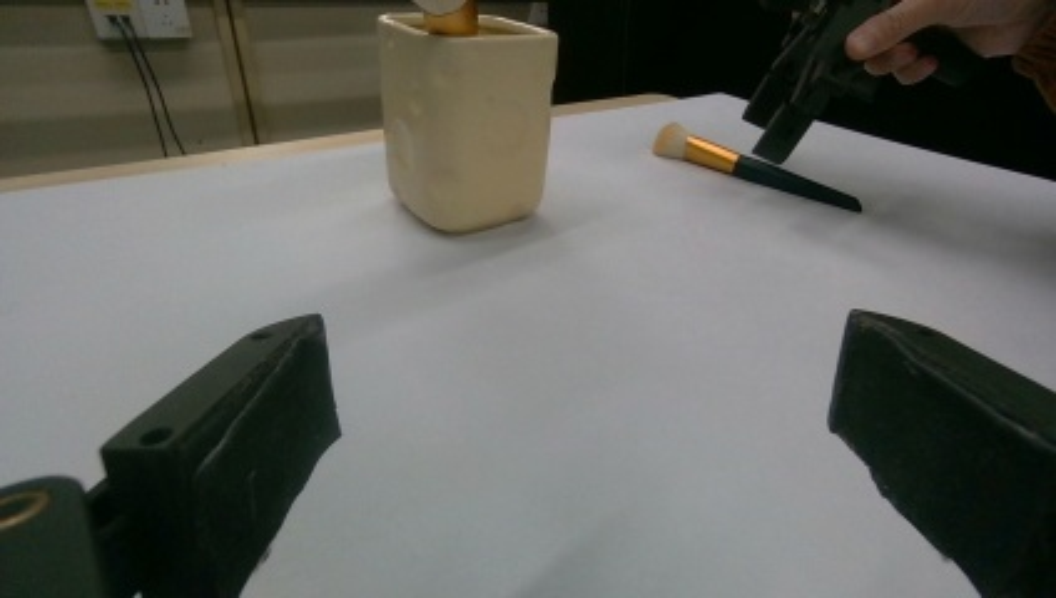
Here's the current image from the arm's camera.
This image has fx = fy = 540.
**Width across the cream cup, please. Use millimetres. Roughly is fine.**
95 millimetres

